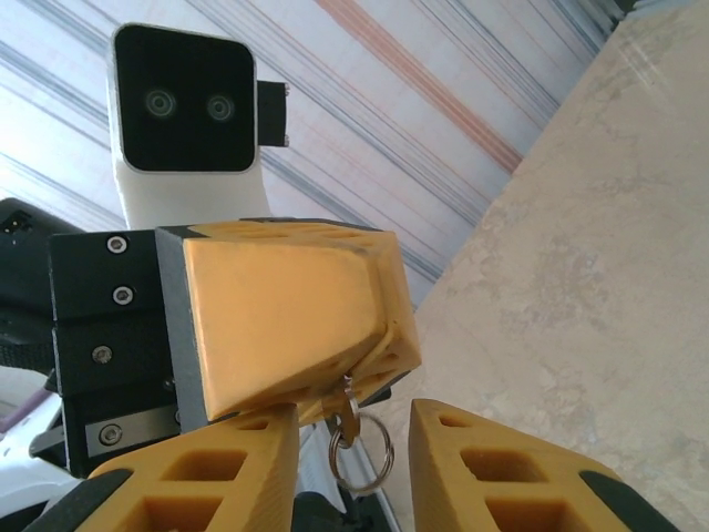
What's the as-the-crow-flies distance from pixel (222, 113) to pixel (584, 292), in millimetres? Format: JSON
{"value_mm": 419}
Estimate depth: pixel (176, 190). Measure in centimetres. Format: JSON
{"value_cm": 13.9}
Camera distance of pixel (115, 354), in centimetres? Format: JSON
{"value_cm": 12.2}
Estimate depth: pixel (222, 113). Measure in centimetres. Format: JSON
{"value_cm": 14.1}
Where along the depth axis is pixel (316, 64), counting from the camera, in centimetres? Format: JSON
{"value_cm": 60.1}
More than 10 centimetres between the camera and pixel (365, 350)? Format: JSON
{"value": false}
